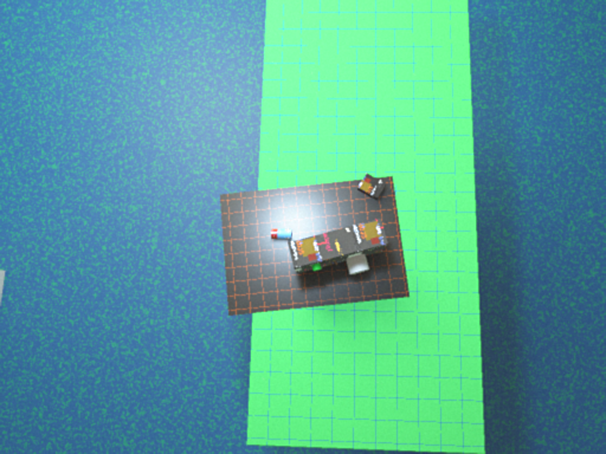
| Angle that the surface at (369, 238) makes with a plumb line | 90° |
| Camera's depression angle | 79° |
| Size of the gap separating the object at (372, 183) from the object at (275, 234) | 194 millimeters |
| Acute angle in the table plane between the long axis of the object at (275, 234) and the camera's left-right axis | 2° |
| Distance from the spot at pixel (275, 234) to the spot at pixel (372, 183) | 272 millimeters |
